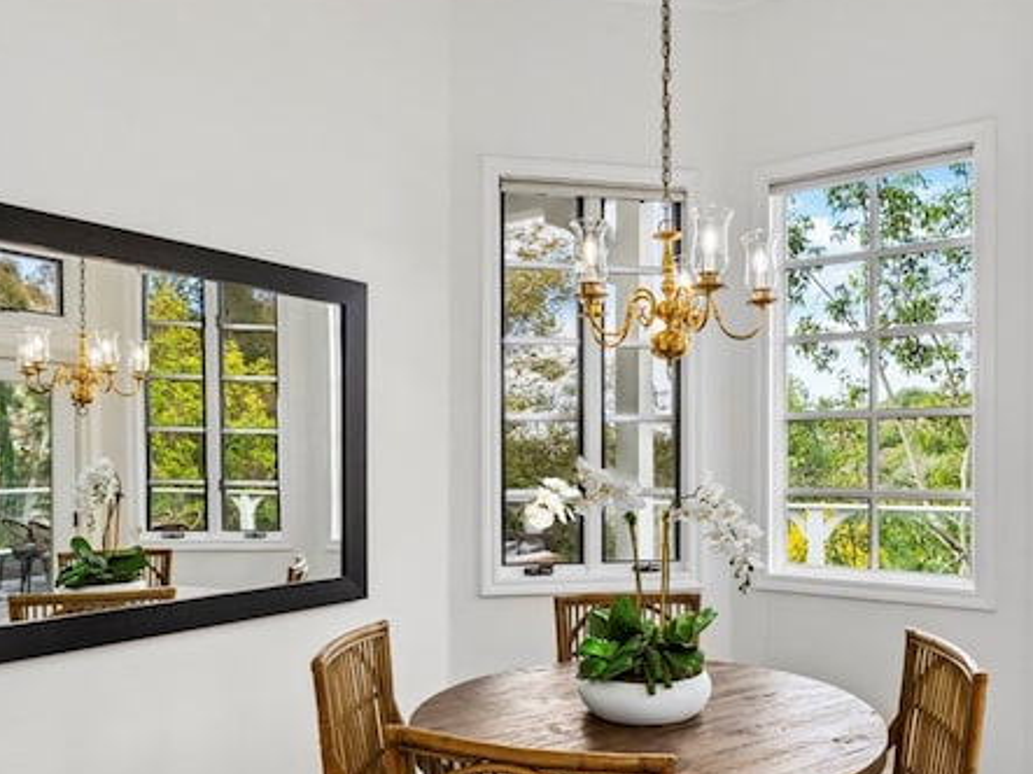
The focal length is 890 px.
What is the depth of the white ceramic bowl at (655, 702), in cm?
194.3
